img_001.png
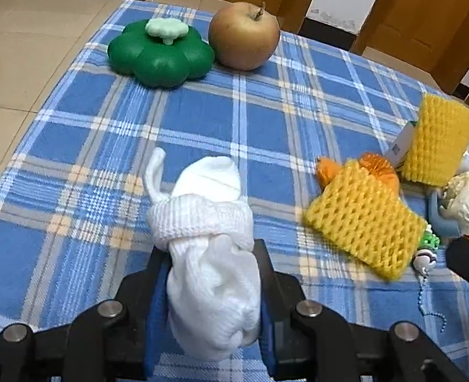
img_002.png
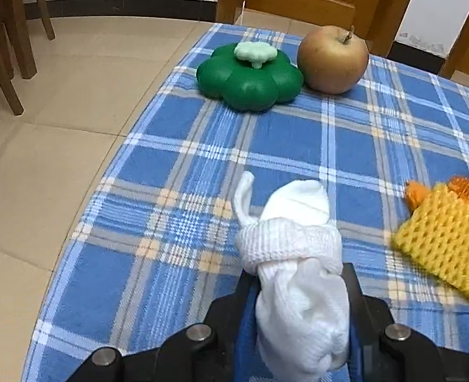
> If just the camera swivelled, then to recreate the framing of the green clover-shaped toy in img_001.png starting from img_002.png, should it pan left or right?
Right
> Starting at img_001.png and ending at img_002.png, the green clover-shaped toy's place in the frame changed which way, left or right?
Right
